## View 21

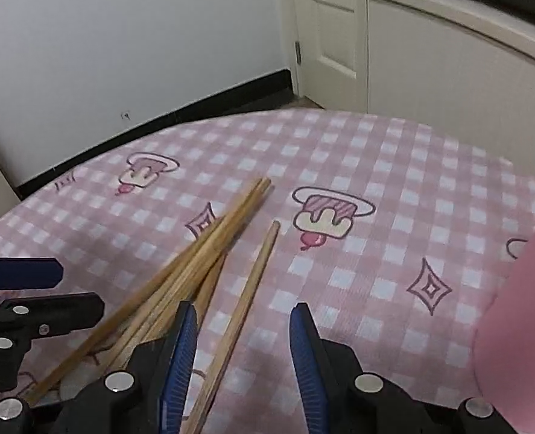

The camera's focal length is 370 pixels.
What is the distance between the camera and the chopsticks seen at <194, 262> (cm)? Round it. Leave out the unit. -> 21
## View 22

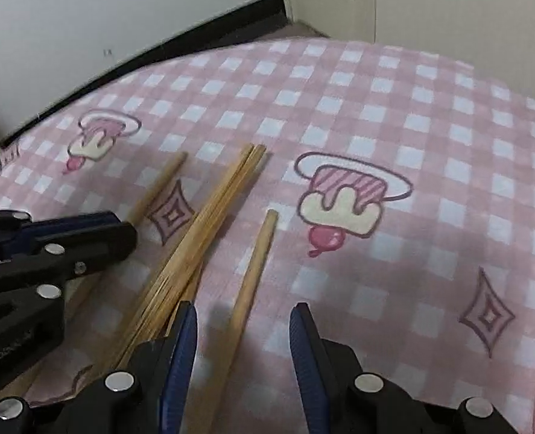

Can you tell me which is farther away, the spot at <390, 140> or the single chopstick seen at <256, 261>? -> spot at <390, 140>
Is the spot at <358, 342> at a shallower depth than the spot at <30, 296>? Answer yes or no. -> no
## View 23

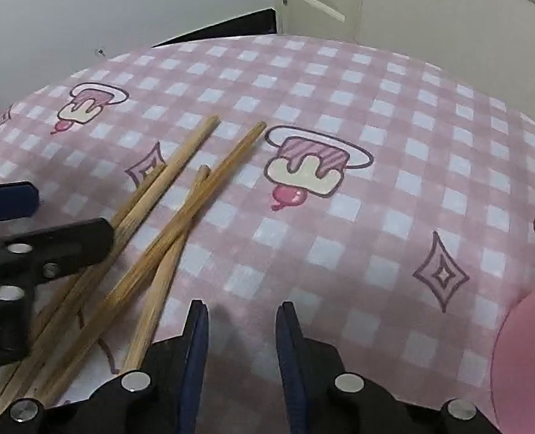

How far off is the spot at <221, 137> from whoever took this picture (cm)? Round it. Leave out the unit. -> 19
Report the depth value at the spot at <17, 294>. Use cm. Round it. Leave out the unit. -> 7
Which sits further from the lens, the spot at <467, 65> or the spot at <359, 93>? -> spot at <467, 65>
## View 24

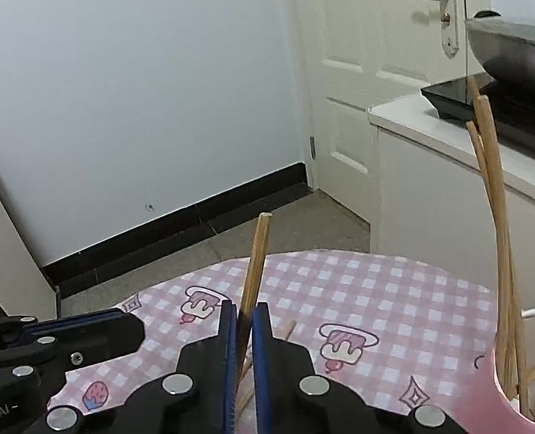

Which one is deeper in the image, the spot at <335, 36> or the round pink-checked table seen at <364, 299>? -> spot at <335, 36>
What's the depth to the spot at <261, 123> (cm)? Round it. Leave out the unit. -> 168
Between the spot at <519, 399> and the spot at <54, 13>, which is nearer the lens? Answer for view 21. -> spot at <519, 399>
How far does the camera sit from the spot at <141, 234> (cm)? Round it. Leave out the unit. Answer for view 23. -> 16
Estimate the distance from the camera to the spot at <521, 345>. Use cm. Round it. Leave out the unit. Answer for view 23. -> 10
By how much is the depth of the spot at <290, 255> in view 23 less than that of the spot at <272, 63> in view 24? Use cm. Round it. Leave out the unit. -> 141
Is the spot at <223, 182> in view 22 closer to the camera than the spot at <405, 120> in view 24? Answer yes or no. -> yes
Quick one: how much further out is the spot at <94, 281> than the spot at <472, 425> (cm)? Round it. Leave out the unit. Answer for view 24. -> 136
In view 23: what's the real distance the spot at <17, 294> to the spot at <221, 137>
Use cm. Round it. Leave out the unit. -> 13
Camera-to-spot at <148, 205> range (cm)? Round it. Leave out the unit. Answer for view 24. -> 160
